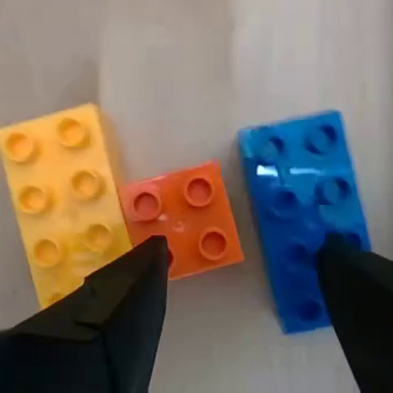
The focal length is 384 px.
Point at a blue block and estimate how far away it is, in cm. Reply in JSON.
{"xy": [307, 214], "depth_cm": 10.6}
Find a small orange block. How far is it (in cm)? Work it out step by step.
Pixel: (183, 219)
Edges: (130, 237), (231, 210)
Apparent size = √((231 - 130)² + (237 - 210)²) = 105 px
True size ≈ 2.9 cm
Depth = focal length · true size / apparent size = 384 · 2.9 / 105 = 10.6 cm
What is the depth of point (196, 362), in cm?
12.5
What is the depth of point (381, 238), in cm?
12.6
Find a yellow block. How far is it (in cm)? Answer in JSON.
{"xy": [56, 196], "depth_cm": 10.6}
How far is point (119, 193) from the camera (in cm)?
10.7
